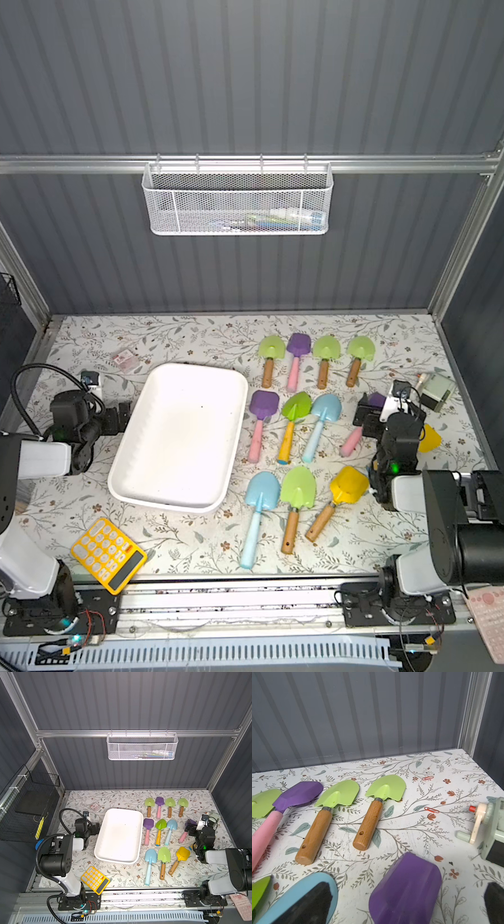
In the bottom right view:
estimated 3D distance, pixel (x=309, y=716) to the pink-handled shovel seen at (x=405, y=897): 0.417 m
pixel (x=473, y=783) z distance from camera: 0.309 m
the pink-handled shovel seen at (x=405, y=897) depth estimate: 0.161 m
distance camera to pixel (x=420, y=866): 0.193 m
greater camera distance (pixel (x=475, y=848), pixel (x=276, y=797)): pixel (x=276, y=797)
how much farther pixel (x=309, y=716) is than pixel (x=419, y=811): 0.139 m
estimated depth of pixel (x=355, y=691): 0.381 m
